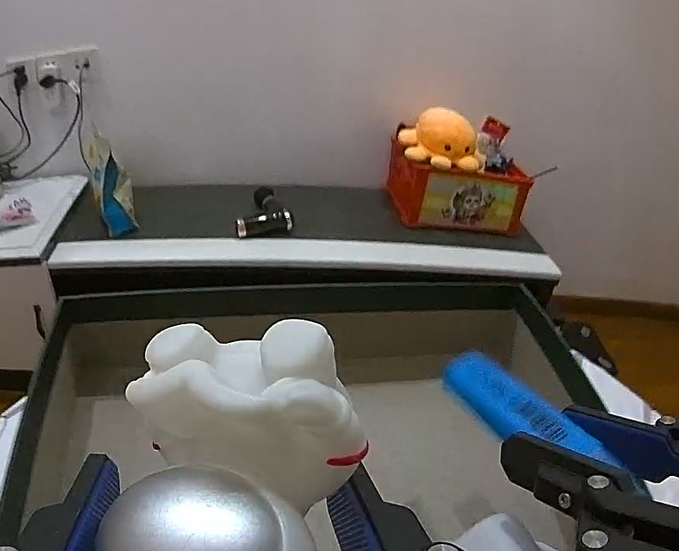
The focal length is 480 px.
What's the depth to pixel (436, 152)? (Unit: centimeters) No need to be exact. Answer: 106 cm
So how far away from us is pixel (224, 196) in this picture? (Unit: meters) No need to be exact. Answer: 1.14 m
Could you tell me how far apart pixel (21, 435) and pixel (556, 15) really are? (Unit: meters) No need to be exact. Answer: 1.46 m
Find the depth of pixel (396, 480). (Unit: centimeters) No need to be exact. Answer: 23 cm
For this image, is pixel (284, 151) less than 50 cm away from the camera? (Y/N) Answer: N
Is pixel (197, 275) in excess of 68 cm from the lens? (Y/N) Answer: Y
